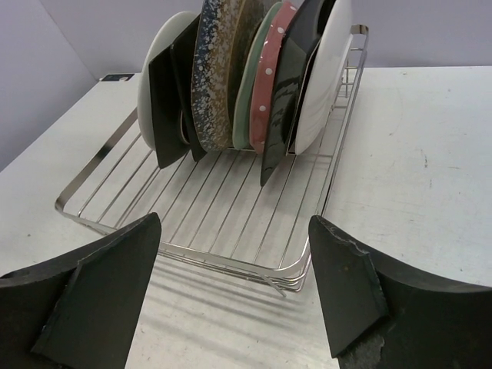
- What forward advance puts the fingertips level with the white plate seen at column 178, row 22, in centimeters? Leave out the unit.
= 30.0
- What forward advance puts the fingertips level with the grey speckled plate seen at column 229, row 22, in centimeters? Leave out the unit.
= 22.1
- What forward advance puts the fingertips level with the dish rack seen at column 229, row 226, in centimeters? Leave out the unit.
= 13.9
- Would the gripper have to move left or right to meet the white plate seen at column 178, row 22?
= left
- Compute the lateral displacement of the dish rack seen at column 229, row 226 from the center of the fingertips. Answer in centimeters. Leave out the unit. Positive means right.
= -1.8
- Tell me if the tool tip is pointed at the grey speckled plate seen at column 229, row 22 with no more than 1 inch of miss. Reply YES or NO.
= YES.
